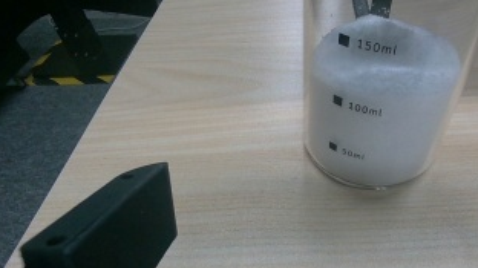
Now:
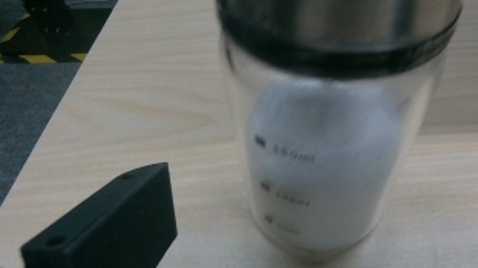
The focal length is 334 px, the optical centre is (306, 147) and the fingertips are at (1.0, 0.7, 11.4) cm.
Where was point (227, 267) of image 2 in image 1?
[286, 200]
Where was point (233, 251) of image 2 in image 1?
[291, 188]
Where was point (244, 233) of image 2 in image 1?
[301, 173]
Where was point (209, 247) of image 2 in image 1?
[267, 184]
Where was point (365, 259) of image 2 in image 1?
[420, 195]
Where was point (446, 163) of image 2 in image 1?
out of view
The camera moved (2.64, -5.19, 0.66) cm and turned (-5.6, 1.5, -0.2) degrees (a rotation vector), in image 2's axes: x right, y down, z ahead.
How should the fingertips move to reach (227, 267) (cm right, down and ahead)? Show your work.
Same point in image 1: (286, 200)
Lens distortion: small
Corrected for the turn = (286, 200) rotated by (5.6, -1.5, 0.2) degrees = (277, 167)
Disparity in y = 167 - 267 = -100 px
Pixels from centre = 167 - 147 = 20 px
Depth = (focal length × move down - pixels from centre × move ahead) / disparity = (334 × (-5.19) - 20 × 0.66) / (-100) = (-1733.46 - 13.2) / (-100) = -1746.66 / (-100) = 17.5 cm
Right of the camera = (x - centre x) × depth / focal length = (227 - 306) × 17.5 / 334 = -4.1 cm
Down from the camera = (y - centre y) × depth / focal length = (267 - 147) × 17.5 / 334 = 6.3 cm
Offset = (right, down, depth) - fingertips = (-4.1, 6.3, 17.5) - (1.0, 0.7, 11.4) = (-5.1, 5.6, 6.1) cm
Is that point where the fingertips would close? no
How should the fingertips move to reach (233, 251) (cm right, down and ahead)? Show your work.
Same point in image 1: (291, 188)
Lens distortion: small
Corrected for the turn = (291, 188) rotated by (5.6, -1.5, 0.2) degrees = (282, 155)
Disparity in y = 155 - 251 = -96 px
Pixels from centre = 155 - 147 = 8 px
Depth = (focal length × move down - pixels from centre × move ahead) / disparity = (334 × (-5.19) - 8 × 0.66) / (-96) = (-1733.46 - 5.28) / (-96) = -1738.74 / (-96) = 18.1 cm
Right of the camera = (x - centre x) × depth / focal length = (233 - 306) × 18.1 / 334 = -4.0 cm
Down from the camera = (y - centre y) × depth / focal length = (251 - 147) × 18.1 / 334 = 5.6 cm
Offset = (right, down, depth) - fingertips = (-4.0, 5.6, 18.1) - (1.0, 0.7, 11.4) = (-5.0, 4.9, 6.7) cm
Is that point where the fingertips would close? no
